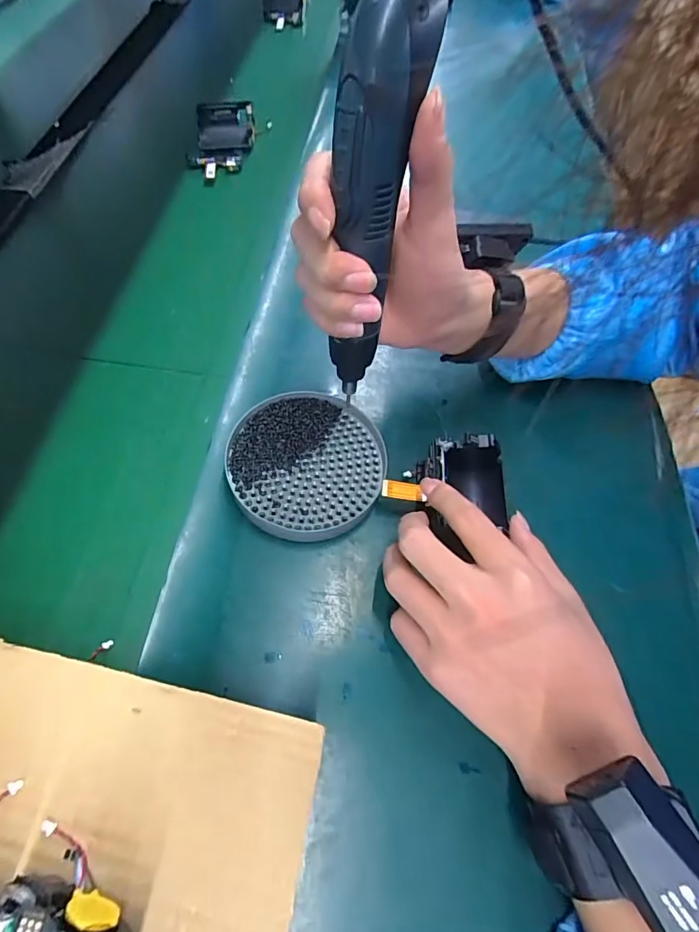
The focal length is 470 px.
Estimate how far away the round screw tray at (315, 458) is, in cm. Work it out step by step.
Edges: (224, 467), (387, 467)
Actual size ≈ 12.0 cm
Size in pixels = 387 - 224 = 163 px
Depth = focal length · actual size / size in pixels = 470 · 12.0 / 163 = 34.6 cm
